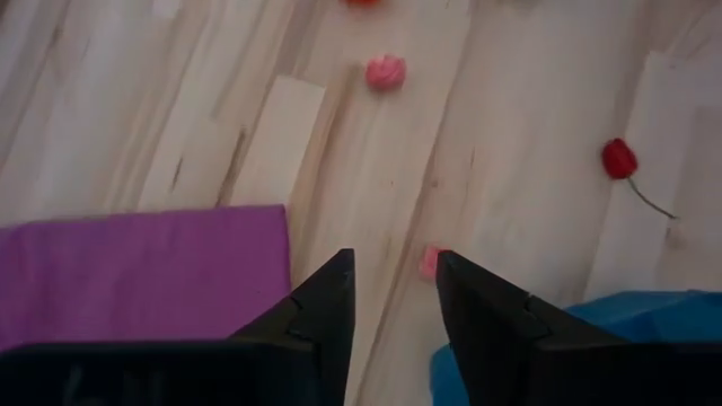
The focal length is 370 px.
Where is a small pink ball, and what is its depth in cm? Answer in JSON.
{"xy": [385, 68], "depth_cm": 27.3}
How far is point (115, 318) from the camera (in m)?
0.264
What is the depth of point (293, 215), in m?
0.277
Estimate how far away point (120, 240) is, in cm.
27.1
